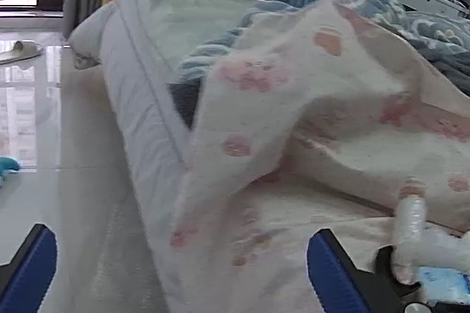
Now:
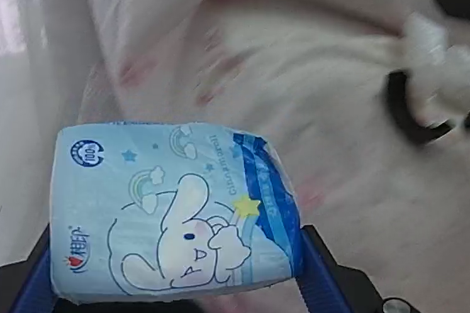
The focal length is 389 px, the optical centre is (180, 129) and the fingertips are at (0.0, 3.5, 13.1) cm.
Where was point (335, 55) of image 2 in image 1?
[342, 234]
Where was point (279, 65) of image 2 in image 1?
[299, 241]
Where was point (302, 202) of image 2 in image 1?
out of view
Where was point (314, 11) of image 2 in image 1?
[324, 194]
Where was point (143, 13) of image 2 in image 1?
[198, 193]
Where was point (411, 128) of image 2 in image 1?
[394, 284]
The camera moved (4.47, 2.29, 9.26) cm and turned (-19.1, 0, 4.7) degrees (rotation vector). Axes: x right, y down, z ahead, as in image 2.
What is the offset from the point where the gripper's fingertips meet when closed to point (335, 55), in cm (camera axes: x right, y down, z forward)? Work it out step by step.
Match in image 1: (342, 234)
Lens distortion: too large to triangulate
Depth ≈ 24.6 cm
Right of the camera ≈ 10.5 cm
Down from the camera ≈ -5.0 cm
From the fingertips = (right, down, depth) - fingertips = (10.5, -5.0, 24.6) - (0.0, 3.5, 13.1) = (10.5, -8.5, 11.5) cm
Between the fingers? no
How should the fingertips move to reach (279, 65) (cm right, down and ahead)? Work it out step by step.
Match in image 1: (299, 241)
Lens distortion: too large to triangulate
Depth ≈ 24.8 cm
Right of the camera ≈ 6.5 cm
Down from the camera ≈ -4.3 cm
From the fingertips = (right, down, depth) - fingertips = (6.5, -4.3, 24.8) - (0.0, 3.5, 13.1) = (6.5, -7.8, 11.7) cm
Between the fingers? no
